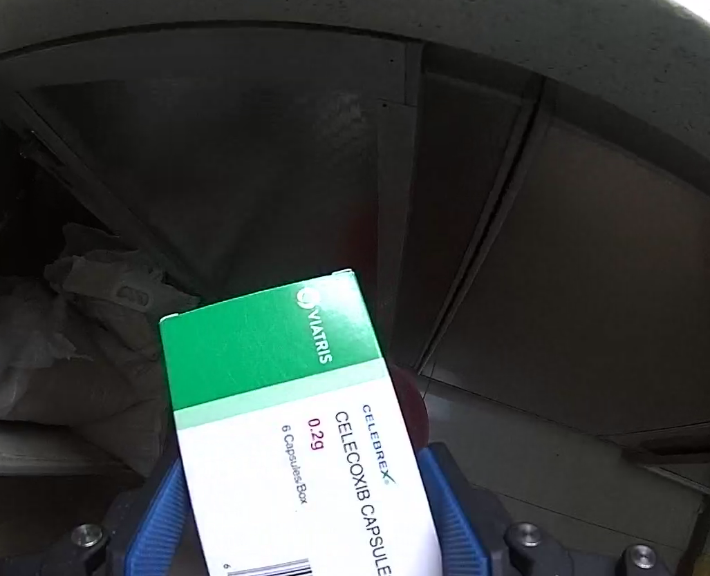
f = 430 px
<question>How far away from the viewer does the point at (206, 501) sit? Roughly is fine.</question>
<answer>0.08 m.</answer>
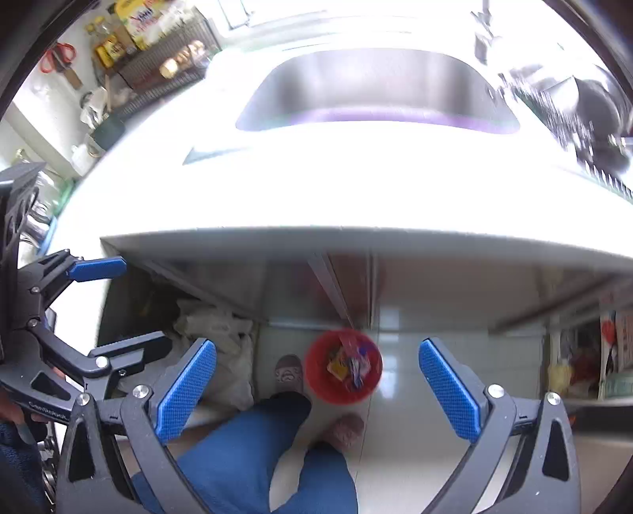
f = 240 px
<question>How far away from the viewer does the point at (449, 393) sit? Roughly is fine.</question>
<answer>0.07 m.</answer>
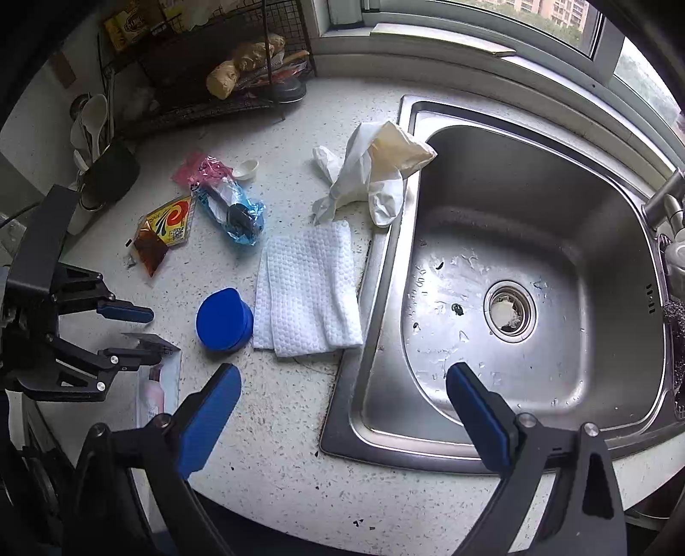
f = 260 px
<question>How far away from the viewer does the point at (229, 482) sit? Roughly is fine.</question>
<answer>0.15 m.</answer>
